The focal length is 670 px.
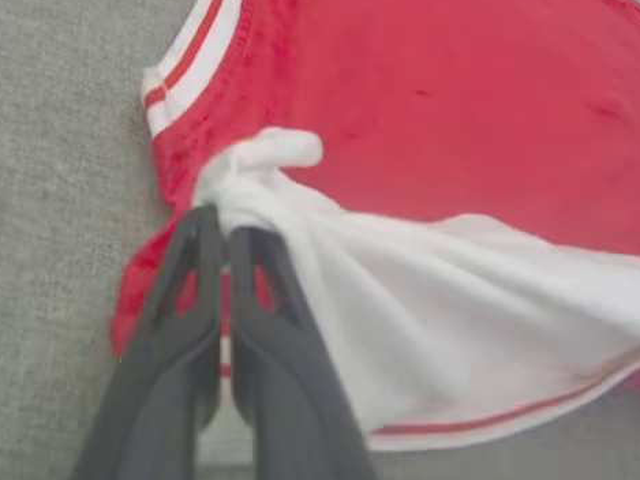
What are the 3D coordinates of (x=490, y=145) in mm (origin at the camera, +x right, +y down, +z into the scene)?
(66, -37, 262)

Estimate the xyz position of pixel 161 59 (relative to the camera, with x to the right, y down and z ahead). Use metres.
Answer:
(-0.049, -0.057, 0.203)

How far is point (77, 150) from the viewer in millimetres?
173

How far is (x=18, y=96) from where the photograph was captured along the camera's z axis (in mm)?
171

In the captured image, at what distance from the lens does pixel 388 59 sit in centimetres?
25.7

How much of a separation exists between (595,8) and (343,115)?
0.236 metres

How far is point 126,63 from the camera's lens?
195 mm

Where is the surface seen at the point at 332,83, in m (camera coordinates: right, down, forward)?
(0.005, -0.055, 0.230)

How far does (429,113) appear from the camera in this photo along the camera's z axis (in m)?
0.252

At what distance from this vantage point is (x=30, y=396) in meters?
0.145

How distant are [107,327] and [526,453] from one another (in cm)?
12.9

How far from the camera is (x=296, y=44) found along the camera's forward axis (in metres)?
0.230

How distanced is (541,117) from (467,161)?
60 mm

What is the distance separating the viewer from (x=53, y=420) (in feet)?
0.479

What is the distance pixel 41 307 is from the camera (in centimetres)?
15.3

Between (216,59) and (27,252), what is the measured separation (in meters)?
0.088
